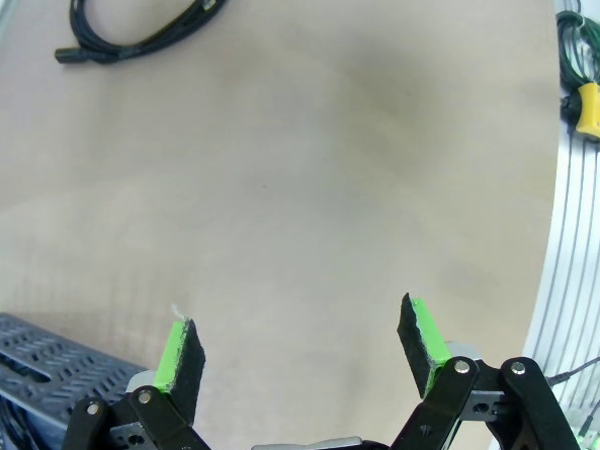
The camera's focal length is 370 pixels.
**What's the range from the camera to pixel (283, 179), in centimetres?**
Maybe 27.8 centimetres.

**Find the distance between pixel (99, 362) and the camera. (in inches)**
Depth: 10.0 inches.

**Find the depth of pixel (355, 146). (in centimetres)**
27.9 centimetres, roughly.

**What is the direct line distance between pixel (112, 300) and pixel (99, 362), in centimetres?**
5.3 centimetres

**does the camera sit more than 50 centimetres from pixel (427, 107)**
No

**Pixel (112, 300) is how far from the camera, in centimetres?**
27.6 centimetres from the camera.

